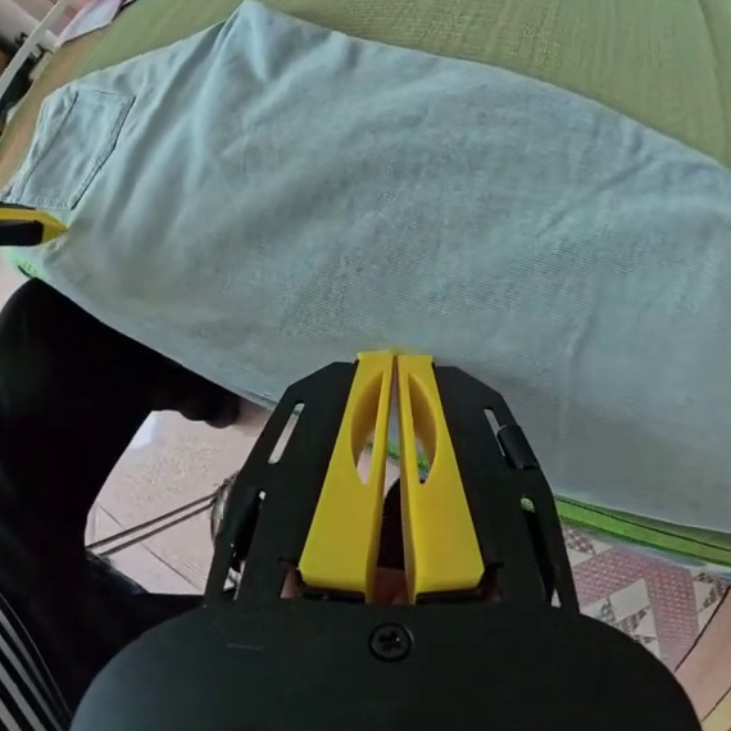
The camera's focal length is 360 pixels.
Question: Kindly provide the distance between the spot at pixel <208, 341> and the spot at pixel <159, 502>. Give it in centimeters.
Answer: My estimate is 122.9 cm.

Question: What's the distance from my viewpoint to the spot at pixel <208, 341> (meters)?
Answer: Somewhere near 0.323 m.

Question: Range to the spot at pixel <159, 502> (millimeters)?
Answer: 1214 mm or so.

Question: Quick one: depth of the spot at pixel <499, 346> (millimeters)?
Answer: 251 mm.

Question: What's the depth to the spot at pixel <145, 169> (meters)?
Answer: About 0.358 m from the camera.

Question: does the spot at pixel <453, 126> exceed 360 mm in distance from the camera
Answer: nope

